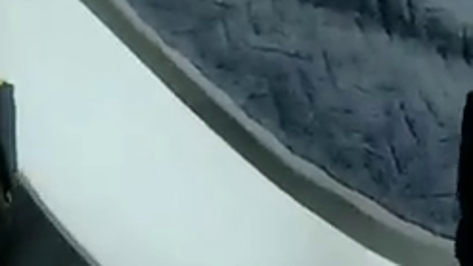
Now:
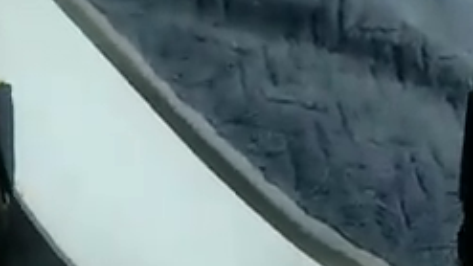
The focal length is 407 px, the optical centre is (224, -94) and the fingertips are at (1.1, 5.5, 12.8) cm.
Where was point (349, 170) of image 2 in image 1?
[334, 114]
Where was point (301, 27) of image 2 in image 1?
out of view
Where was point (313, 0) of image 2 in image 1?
out of view
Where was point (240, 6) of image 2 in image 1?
out of view
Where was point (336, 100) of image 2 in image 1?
[320, 50]
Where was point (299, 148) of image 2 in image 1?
[282, 91]
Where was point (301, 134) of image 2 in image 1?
[284, 79]
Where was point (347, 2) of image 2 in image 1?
out of view
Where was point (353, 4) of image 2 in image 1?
out of view
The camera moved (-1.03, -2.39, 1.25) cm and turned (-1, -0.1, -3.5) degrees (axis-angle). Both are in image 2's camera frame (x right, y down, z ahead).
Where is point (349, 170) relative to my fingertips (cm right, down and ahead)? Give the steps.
Match in image 1: (334, 114)
Lens distortion: too large to triangulate
Depth ≈ 13.7 cm
Right of the camera ≈ 5.2 cm
Down from the camera ≈ 11.0 cm
Offset = (right, down, depth) - fingertips = (5.2, 11.0, 13.7) - (1.1, 5.5, 12.8) = (4.1, 5.5, 0.9) cm
Between the fingers? no
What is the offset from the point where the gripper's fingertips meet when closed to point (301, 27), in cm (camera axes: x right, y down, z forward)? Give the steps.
Match in image 1: out of view, so can't triangulate
Depth ≈ 20.6 cm
Right of the camera ≈ 4.1 cm
Down from the camera ≈ 6.4 cm
Offset = (right, down, depth) - fingertips = (4.1, 6.4, 20.6) - (1.1, 5.5, 12.8) = (3.0, 0.9, 7.8) cm
Between the fingers? no
